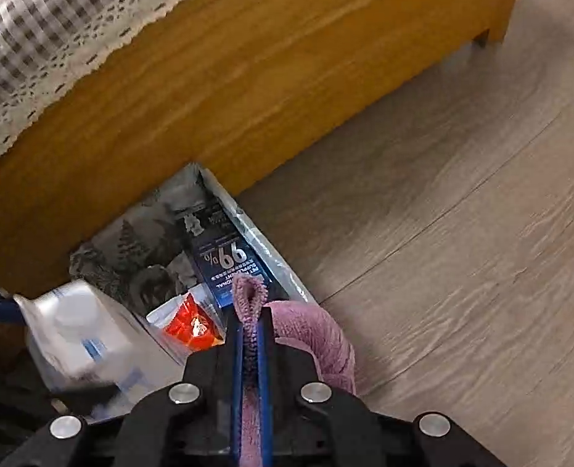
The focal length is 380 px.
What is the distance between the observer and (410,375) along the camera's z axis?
0.436m

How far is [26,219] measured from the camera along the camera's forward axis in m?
0.308

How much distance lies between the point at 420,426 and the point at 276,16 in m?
0.332

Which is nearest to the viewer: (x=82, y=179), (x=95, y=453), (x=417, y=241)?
(x=95, y=453)

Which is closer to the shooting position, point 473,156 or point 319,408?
point 319,408

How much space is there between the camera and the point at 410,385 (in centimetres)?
43.2

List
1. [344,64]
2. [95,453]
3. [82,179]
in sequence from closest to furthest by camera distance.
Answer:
1. [95,453]
2. [82,179]
3. [344,64]

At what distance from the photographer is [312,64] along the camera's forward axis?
380mm

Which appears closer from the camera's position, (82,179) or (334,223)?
(82,179)

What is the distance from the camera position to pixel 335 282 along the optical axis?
49.7 cm

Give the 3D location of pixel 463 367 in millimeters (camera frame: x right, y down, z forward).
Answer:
(229, 171, 422)

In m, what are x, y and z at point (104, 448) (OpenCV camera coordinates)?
(-0.038, 0.048, 0.065)

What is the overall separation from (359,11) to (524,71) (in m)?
0.414

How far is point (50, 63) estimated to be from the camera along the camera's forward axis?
19.9 centimetres

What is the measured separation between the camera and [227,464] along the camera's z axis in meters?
0.068

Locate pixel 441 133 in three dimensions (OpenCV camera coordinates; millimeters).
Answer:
(243, -152, 536)

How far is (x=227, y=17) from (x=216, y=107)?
0.099 meters

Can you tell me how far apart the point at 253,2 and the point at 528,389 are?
541mm

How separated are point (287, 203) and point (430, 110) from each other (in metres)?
0.279

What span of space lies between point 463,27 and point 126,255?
1.980 ft

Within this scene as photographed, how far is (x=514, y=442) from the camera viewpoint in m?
0.369

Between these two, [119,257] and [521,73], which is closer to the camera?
[119,257]

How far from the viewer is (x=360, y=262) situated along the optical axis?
0.499 m
